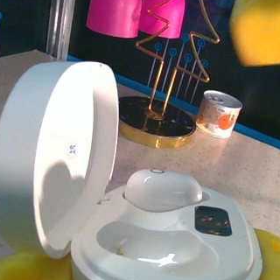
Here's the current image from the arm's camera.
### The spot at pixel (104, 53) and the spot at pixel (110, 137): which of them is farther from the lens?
the spot at pixel (104, 53)

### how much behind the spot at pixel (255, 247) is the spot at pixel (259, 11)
approx. 1.2 inches

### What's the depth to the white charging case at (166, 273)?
approx. 2.3 inches

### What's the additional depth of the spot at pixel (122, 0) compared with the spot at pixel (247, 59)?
approx. 15.5 inches

